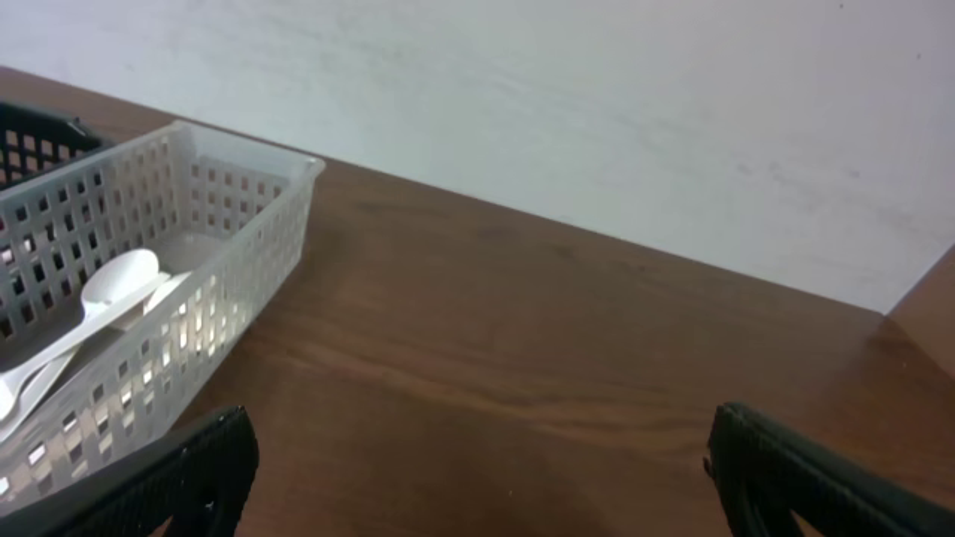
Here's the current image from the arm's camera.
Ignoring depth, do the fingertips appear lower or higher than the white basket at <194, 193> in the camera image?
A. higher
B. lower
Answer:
B
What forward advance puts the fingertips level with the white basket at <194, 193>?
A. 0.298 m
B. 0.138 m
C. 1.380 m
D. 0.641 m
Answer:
A
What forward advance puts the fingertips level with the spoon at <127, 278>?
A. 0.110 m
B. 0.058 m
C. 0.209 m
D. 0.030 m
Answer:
C
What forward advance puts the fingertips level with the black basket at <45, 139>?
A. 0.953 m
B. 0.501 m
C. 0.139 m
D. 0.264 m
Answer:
D
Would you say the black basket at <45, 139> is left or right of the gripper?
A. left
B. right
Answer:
A
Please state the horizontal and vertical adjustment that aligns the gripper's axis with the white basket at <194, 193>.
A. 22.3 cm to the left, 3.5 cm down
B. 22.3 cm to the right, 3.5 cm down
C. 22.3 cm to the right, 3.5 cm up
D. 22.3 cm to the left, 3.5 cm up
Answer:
A
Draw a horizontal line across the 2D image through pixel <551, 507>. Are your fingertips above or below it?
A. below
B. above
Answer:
B
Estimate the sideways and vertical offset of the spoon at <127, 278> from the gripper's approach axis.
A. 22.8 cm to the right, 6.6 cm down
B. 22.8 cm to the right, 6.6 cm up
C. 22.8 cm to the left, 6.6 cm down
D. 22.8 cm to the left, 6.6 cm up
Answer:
C
